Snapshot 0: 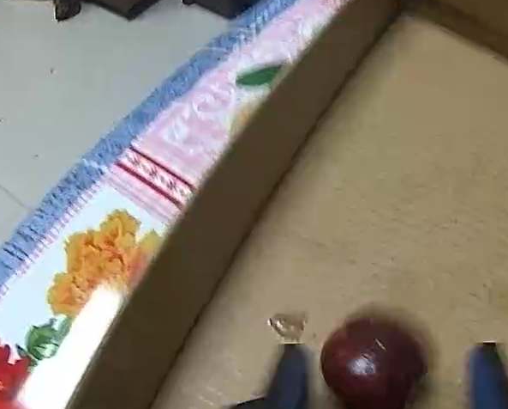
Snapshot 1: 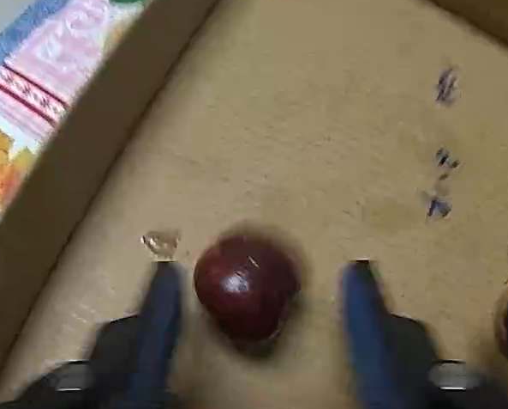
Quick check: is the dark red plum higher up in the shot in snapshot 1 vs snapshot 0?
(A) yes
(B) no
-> (A) yes
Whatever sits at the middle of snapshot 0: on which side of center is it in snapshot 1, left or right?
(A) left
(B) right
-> (A) left
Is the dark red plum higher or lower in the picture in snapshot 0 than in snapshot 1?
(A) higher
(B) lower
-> (B) lower
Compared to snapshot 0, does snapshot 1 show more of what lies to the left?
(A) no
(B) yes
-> (A) no
